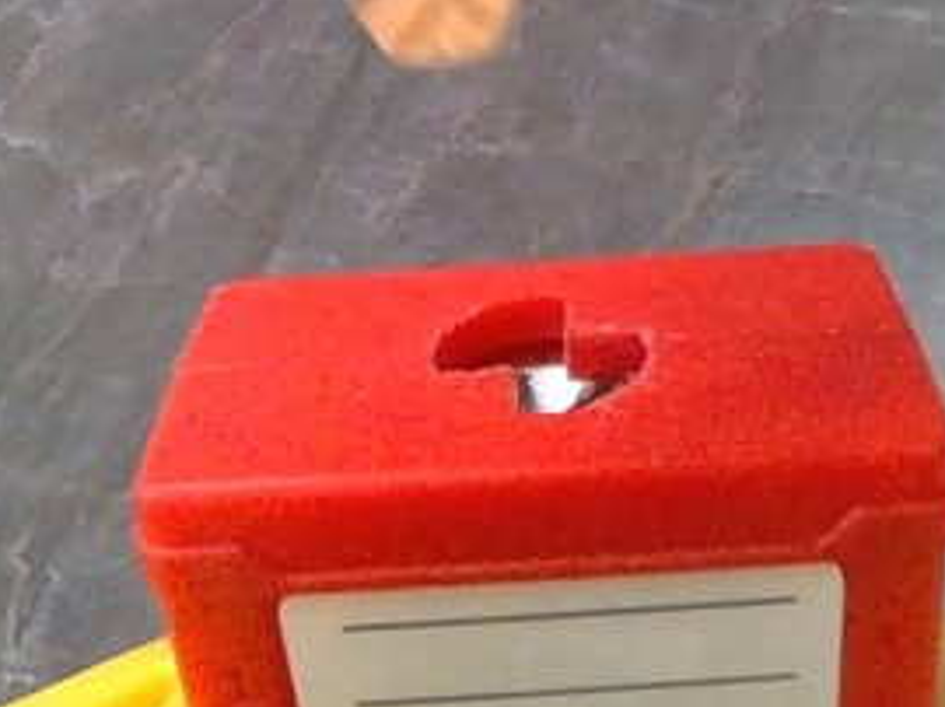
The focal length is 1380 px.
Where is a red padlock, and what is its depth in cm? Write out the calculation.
Pixel: (544, 565)
Edge pixels: (173, 638), (939, 638)
Apparent size = 939 - 173 = 766 px
Physical size ~ 3.7 cm
Depth = focal length * physical size / apparent size = 1380 * 3.7 / 766 = 6.7 cm
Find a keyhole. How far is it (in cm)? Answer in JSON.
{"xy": [568, 365], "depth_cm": 7.2}
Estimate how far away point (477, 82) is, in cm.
29.5
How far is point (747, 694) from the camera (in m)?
0.07
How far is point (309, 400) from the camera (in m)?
0.07
